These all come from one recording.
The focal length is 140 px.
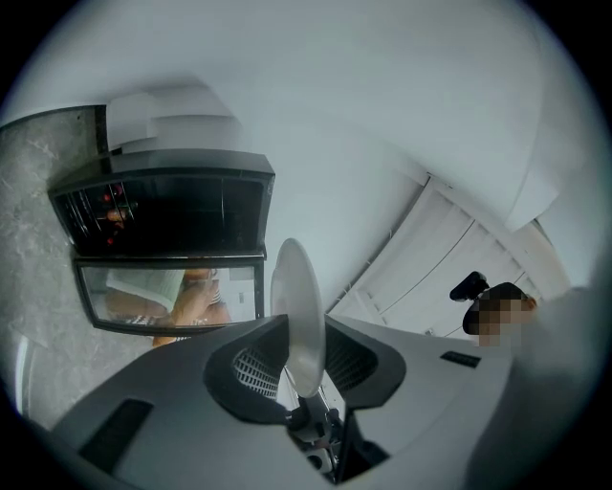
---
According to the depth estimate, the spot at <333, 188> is 101 cm from the camera.
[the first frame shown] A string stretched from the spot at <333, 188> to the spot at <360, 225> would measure 55 cm.
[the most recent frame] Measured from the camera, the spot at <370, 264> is 194 cm away.
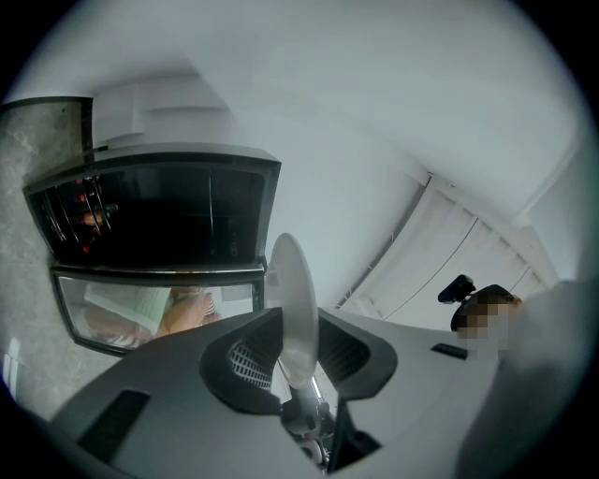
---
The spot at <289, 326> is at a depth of 10 cm.
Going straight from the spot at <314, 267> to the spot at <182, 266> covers 114 cm.
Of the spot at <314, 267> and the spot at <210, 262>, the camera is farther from the spot at <314, 267>.
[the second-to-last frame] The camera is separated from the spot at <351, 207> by 119 cm.
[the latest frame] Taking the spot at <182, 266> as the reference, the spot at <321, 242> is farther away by 80 cm.
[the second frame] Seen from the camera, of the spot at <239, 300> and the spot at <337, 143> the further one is the spot at <337, 143>.
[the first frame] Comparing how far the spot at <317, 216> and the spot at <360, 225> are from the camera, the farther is the spot at <360, 225>.
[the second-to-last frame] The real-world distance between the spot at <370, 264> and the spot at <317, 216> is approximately 125 cm.
